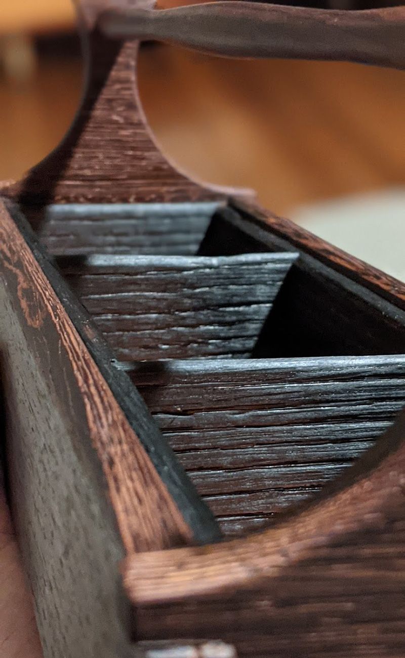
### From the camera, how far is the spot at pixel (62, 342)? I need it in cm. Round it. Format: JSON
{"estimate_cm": 13}

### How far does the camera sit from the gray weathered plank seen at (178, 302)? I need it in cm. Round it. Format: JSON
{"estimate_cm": 19}

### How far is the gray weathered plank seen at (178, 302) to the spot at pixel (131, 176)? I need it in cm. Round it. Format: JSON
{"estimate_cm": 5}

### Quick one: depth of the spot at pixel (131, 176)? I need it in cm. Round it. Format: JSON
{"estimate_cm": 23}

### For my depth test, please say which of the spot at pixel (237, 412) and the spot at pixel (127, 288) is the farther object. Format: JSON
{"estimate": "spot at pixel (127, 288)"}

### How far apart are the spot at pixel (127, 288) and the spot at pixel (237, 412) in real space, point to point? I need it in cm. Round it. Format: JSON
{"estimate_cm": 5}

